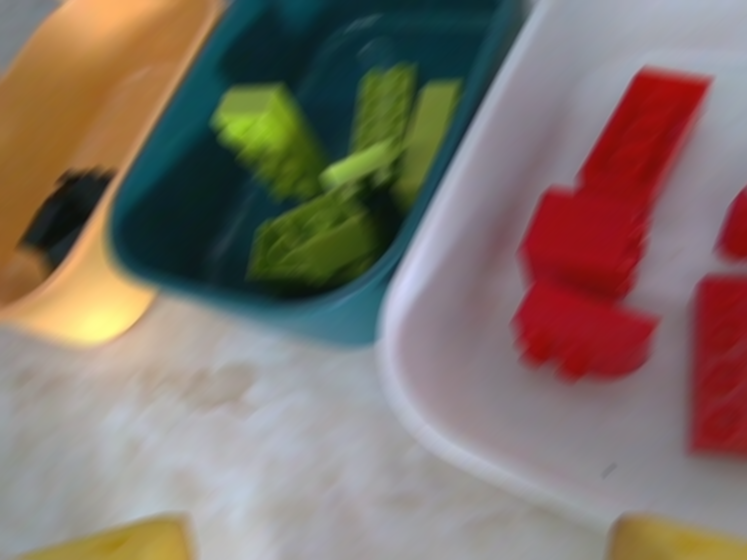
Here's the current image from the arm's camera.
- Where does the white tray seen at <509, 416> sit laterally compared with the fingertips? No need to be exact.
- Right 2 inches.
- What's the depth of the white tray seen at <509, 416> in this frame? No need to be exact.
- About 9 inches.
